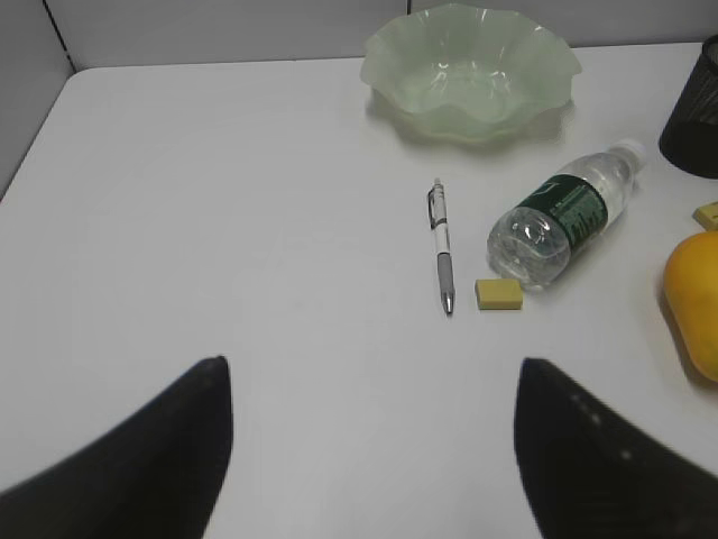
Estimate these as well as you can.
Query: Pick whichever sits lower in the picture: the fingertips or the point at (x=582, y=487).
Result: the point at (x=582, y=487)
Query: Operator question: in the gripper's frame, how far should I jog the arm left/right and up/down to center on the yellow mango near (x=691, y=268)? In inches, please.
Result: 8.9 inches to the right, 3.1 inches down
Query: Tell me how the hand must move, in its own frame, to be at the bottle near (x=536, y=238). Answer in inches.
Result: 4.9 inches to the right, 2.5 inches down, 10.9 inches forward
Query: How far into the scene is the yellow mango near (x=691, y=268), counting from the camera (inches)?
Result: 15.2 inches
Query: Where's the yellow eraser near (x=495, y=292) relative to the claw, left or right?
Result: right
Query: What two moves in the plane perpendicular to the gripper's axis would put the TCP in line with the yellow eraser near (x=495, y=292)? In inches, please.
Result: 3.9 inches to the right, 4.2 inches down
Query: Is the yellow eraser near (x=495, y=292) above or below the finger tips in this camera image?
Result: above
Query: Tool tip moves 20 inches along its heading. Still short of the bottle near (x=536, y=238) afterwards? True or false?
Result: false
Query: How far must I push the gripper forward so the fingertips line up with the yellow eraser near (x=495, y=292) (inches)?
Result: 10.8 inches
